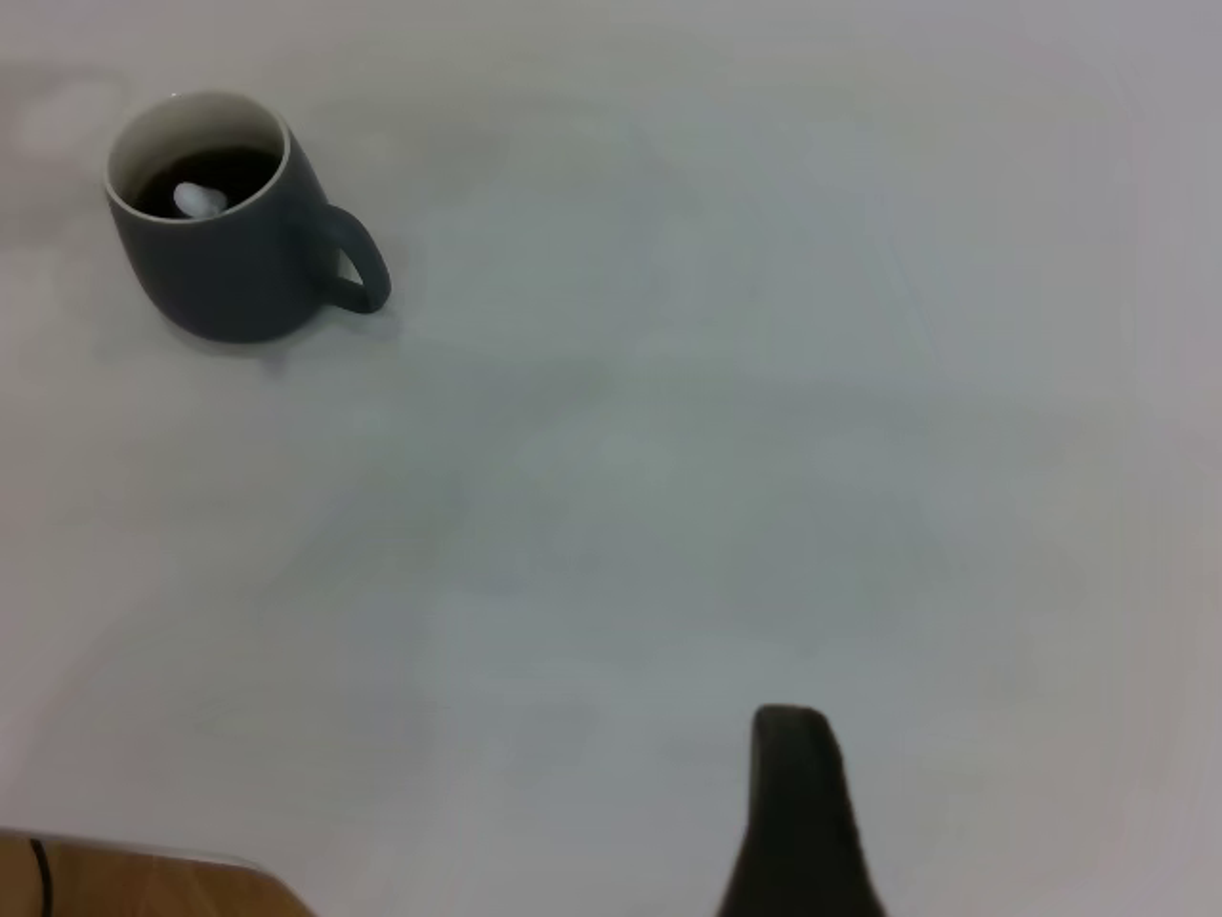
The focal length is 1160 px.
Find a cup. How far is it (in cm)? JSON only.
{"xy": [220, 258], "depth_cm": 51.2}
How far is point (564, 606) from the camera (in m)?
0.498
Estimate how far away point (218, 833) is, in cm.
45.0
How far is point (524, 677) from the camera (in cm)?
48.2
